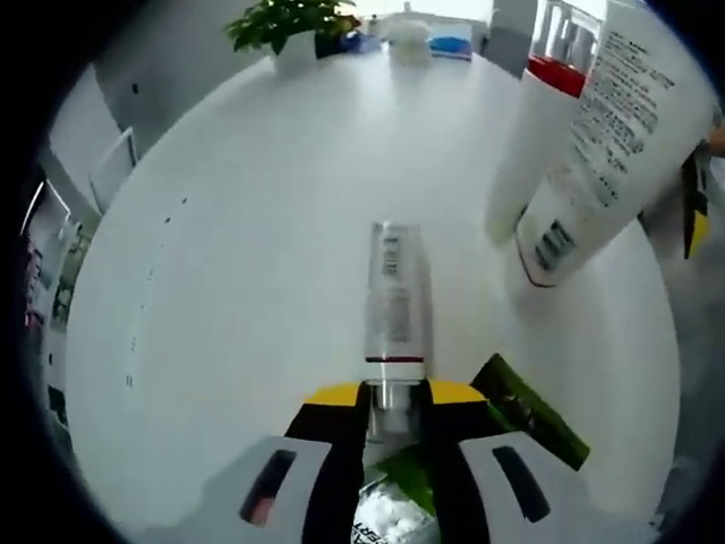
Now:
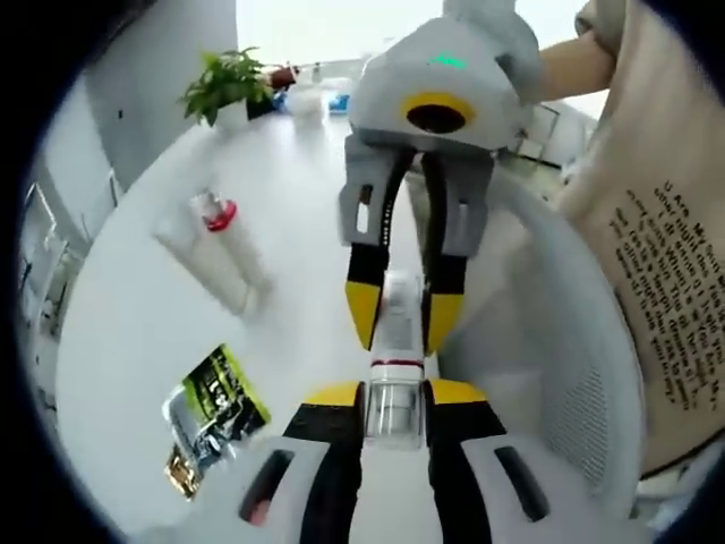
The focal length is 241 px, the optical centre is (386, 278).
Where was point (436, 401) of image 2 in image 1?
on the gripper
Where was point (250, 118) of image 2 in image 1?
[320, 57]
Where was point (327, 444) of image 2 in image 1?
on the gripper
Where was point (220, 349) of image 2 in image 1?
[484, 372]
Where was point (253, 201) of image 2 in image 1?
[407, 117]
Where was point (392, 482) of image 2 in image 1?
out of view
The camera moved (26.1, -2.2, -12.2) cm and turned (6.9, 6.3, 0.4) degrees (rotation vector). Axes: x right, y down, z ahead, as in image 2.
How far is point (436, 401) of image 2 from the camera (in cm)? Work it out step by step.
In image 1: it moves with the camera, so can't triangulate
Depth by eye: about 8.5 cm
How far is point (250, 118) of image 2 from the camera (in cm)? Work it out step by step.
In image 1: (320, 57)
Lens distortion: too large to triangulate
Depth by eye: about 71.8 cm
